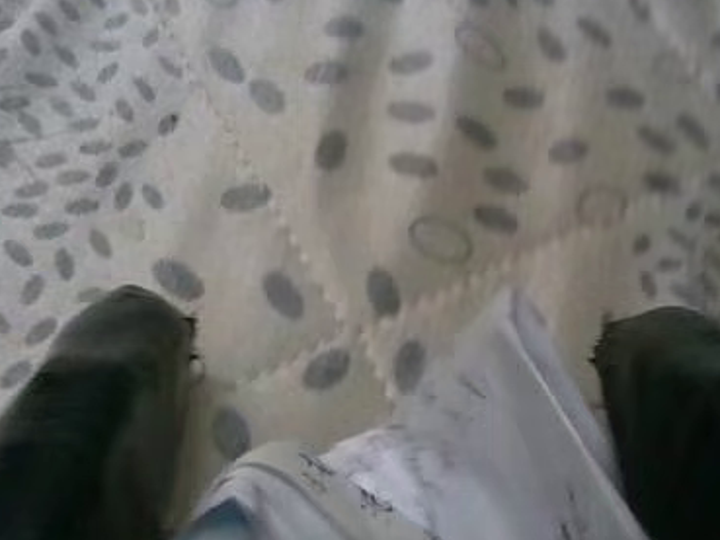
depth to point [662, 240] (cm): 14.9
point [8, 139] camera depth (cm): 12.6
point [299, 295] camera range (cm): 12.6
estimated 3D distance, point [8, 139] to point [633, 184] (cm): 11.1
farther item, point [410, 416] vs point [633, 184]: point [633, 184]
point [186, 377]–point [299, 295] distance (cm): 2.6
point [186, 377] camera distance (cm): 10.7
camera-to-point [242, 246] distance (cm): 12.7
